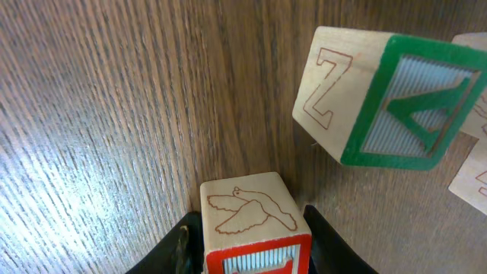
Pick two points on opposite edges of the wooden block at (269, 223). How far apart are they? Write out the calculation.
Physical span ≈ 3.0 cm
Endpoints: (203, 228), (305, 221)
Span in the image = √((305 − 203)² + (228 − 221)²) = 102 px
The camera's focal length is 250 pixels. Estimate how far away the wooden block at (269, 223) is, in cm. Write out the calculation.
Distance from the camera = focal length × physical span / span in the image = 250 × 3.0 / 102 = 7.4 cm
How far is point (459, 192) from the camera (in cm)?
11.5
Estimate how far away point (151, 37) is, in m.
0.067
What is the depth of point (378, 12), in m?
0.076
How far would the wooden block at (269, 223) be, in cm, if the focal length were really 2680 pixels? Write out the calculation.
Distance from the camera = focal length × physical span / span in the image = 2680 × 3.0 / 102 = 78.8 cm
